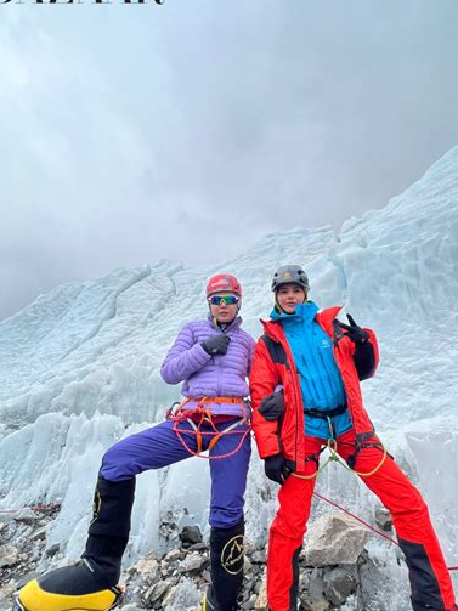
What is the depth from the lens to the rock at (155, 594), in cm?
274.8
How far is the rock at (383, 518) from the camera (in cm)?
319.5
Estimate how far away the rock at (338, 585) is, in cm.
258.8
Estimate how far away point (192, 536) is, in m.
3.359
